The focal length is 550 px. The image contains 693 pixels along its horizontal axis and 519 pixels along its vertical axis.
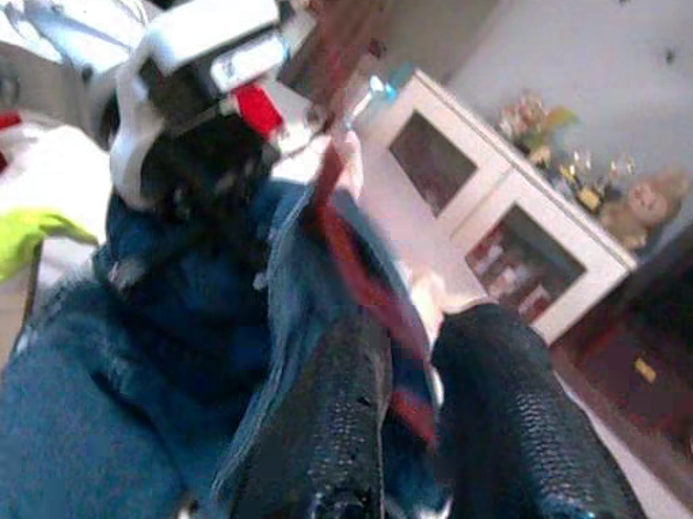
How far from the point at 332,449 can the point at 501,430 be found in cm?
2.0

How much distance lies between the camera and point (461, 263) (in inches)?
38.97

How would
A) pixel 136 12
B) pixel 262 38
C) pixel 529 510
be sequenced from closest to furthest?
pixel 529 510 < pixel 262 38 < pixel 136 12

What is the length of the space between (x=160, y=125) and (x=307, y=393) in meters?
0.195

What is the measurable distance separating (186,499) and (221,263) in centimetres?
12.3

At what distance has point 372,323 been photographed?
3.67 inches

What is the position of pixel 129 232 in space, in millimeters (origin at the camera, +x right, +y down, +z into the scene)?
(-111, -14, 282)

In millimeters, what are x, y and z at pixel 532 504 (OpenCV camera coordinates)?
(20, 26, 56)

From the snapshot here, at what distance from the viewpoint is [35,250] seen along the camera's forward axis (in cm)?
44.0

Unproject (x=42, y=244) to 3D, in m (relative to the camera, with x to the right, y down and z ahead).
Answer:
(-0.243, -0.012, 0.443)

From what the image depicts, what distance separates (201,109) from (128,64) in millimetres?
32

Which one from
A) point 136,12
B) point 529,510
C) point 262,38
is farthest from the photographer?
point 136,12

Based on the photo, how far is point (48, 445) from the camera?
253mm

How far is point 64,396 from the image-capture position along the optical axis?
0.886ft

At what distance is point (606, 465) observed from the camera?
59 millimetres

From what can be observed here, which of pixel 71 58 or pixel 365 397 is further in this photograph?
pixel 71 58

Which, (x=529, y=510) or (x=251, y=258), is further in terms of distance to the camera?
(x=251, y=258)

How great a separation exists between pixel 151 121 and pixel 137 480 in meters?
0.169

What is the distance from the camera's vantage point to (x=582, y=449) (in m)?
0.059

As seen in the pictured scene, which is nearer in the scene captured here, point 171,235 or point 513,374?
point 513,374

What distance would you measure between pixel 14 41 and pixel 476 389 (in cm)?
27.1

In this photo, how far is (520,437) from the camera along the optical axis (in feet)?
0.200

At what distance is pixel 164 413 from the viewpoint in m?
0.287
